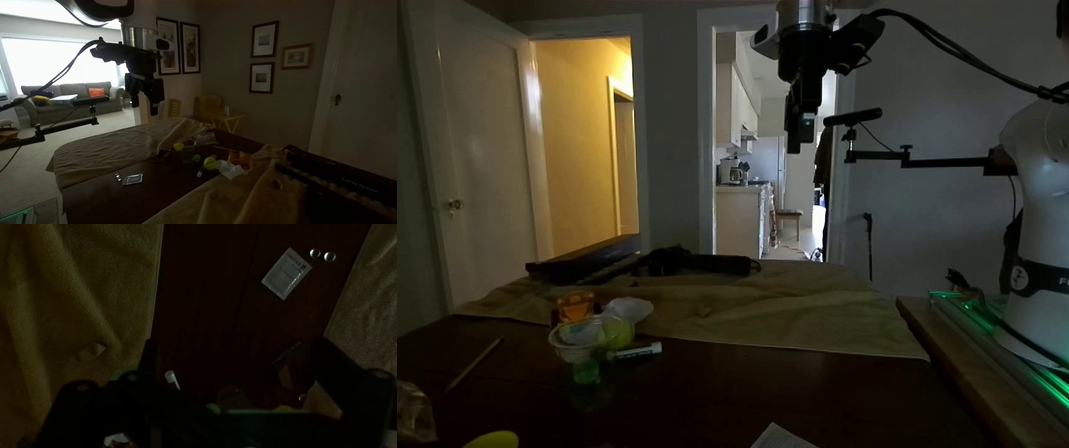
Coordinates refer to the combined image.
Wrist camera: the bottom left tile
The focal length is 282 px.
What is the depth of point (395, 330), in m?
0.568
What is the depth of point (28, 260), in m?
0.451
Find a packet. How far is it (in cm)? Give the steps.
Position in the image: (286, 273)
Edge pixels: (271, 291), (300, 257)
Size in the image = √((300 − 271)² + (291 − 257)²) = 45 px
Real size ≈ 7.7 cm
Distance = focal length × real size / size in the image = 282 × 7.7 / 45 = 48.3 cm
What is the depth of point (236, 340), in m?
0.560
